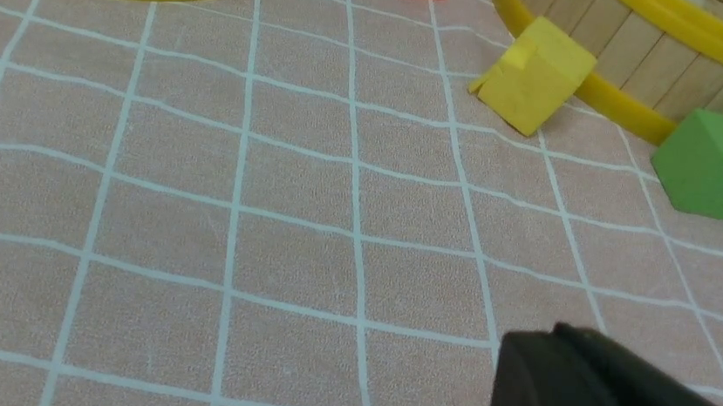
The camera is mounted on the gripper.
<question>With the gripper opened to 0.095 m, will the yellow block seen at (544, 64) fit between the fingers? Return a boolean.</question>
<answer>true</answer>
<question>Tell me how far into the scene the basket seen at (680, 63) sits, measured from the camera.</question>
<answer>The camera is separated from the basket seen at (680, 63) by 0.372 m.</answer>
